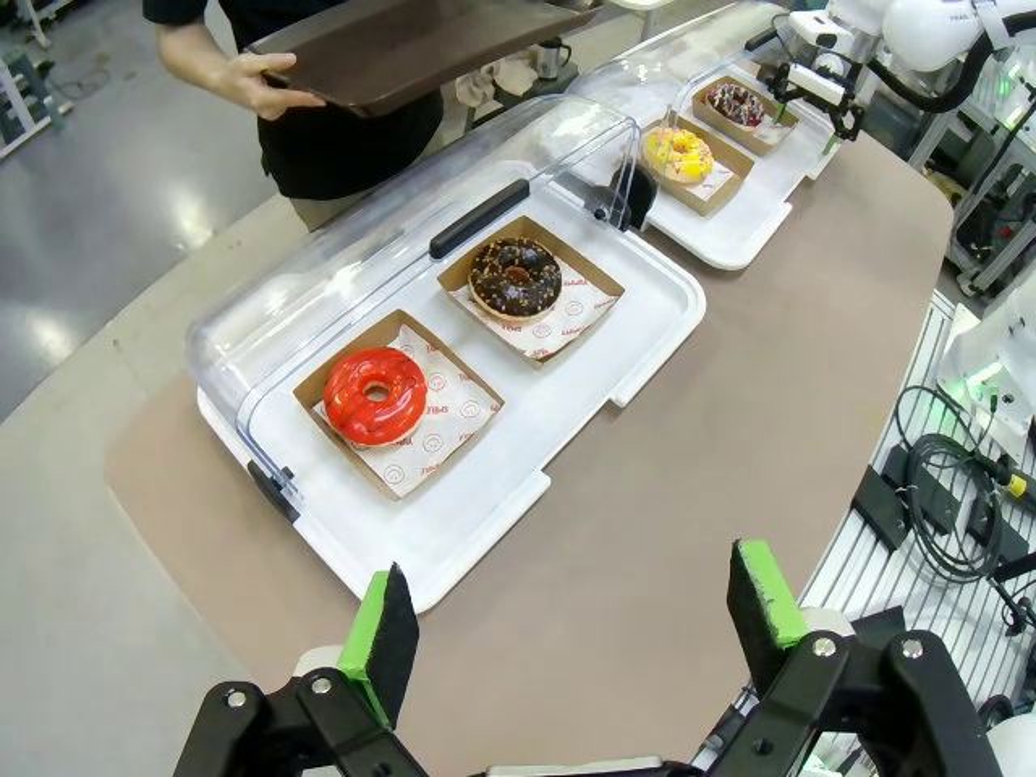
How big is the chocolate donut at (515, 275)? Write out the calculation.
Physical span: about 9.2 cm
Edges: (468, 279), (560, 279)
Span in pixels = 560 - 468 = 92 px
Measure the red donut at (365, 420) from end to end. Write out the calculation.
Physical span: about 8.9 cm
Edges: (326, 407), (426, 387)
Span in pixels = sqrt((426 - 326)^2 + (407 - 387)^2) = 102 px
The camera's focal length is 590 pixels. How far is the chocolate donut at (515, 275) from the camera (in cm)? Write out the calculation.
Depth = focal length * physical span / span in pixels = 590 * 9.2 / 92 = 59.0 cm
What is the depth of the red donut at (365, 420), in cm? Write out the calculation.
Depth = focal length * physical span / span in pixels = 590 * 8.9 / 102 = 51.5 cm
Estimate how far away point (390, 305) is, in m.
0.579
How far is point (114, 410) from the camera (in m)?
1.417
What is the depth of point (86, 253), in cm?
165.8
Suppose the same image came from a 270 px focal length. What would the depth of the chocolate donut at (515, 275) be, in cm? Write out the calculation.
Depth = focal length * physical span / span in pixels = 270 * 9.2 / 92 = 27.0 cm
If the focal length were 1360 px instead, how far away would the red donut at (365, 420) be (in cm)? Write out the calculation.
Depth = focal length * physical span / span in pixels = 1360 * 8.9 / 102 = 118.7 cm
